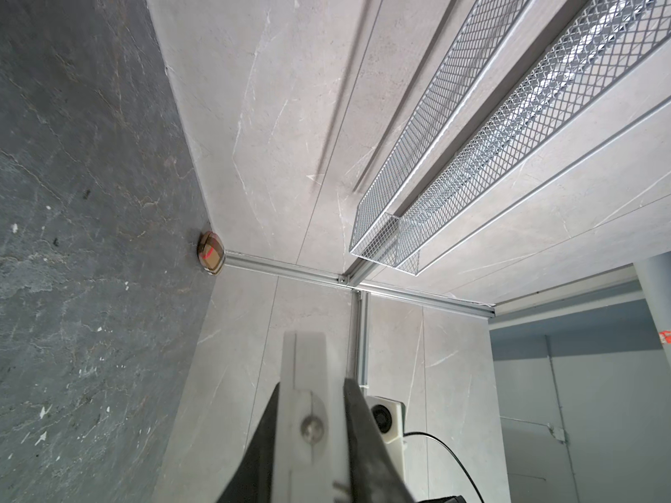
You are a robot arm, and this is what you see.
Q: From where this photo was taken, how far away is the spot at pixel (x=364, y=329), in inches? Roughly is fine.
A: Roughly 36 in from the viewpoint.
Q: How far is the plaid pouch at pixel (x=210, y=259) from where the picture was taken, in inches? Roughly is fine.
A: Roughly 23 in from the viewpoint.
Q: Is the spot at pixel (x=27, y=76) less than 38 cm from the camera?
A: Yes
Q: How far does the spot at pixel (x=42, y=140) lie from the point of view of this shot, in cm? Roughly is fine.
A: The depth is 18 cm.
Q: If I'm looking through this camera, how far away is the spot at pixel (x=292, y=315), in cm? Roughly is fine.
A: It's 89 cm away.
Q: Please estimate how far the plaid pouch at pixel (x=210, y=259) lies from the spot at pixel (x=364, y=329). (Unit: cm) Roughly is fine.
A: Around 52 cm.
